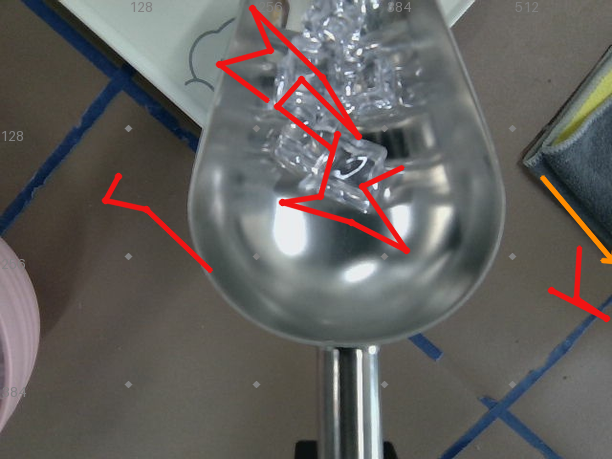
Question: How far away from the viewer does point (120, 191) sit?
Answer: 12.9 inches

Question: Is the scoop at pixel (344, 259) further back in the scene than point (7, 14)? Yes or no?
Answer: no

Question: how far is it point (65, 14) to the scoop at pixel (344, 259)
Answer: 11.3 inches

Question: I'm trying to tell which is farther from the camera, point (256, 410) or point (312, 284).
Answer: point (256, 410)

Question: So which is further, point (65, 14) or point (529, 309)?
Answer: point (529, 309)

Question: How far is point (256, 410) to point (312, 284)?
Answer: 10.6 inches

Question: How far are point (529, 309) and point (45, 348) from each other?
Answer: 15.3 inches

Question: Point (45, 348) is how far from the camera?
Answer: 13.7 inches

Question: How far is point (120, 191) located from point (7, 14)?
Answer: 5.5 inches

